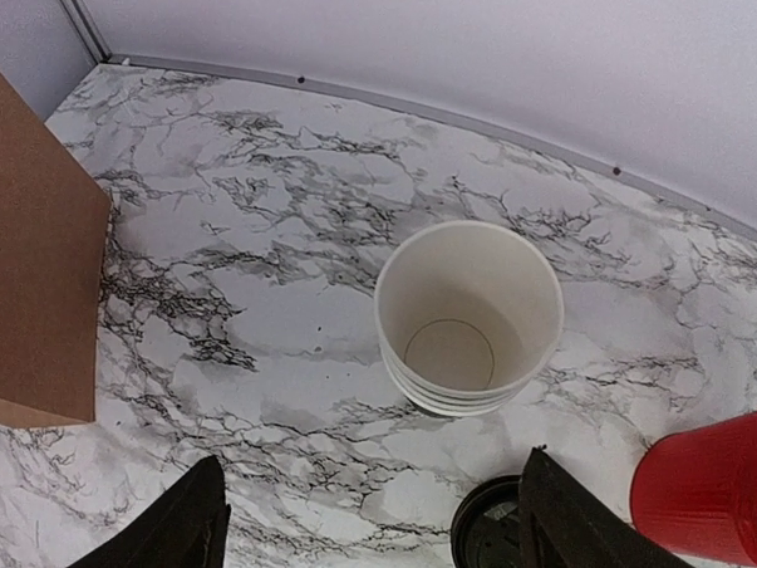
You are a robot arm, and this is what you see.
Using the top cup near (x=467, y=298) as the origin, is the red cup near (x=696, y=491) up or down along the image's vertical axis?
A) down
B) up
A) down
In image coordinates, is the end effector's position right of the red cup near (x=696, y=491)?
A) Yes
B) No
B) No
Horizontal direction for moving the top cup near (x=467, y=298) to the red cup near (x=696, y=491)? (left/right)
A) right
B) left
A) right
